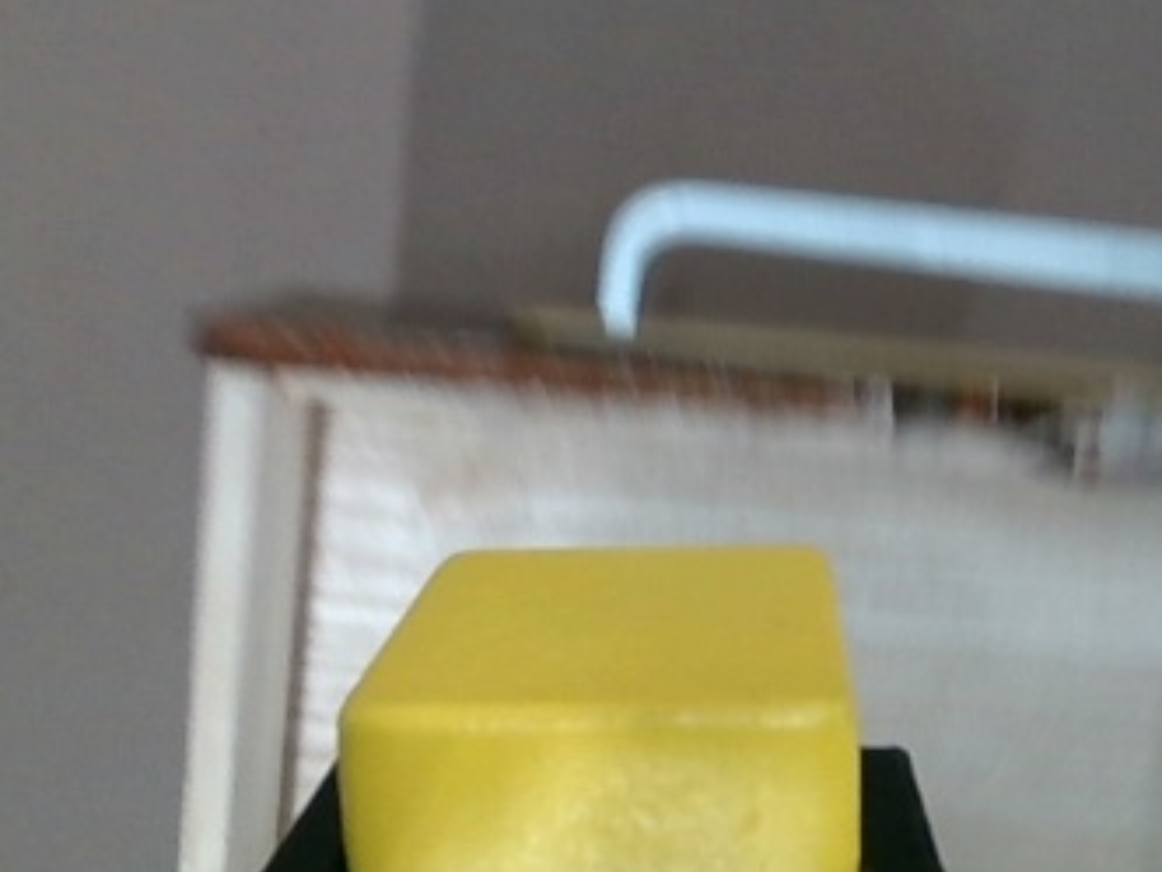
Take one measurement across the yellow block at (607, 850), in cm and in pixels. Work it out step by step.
Real size ≈ 4.9 cm
Edge pixels: (348, 850), (859, 850)
Apparent size = 859 - 348 = 511 px
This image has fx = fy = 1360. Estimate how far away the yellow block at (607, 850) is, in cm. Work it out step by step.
Depth = focal length · real size / apparent size = 1360 · 4.9 / 511 = 13.0 cm
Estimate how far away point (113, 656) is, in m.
0.454
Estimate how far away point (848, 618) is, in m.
0.354
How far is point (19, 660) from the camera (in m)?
0.452
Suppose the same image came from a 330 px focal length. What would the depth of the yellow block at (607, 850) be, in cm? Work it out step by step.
Depth = focal length · real size / apparent size = 330 · 4.9 / 511 = 3.2 cm
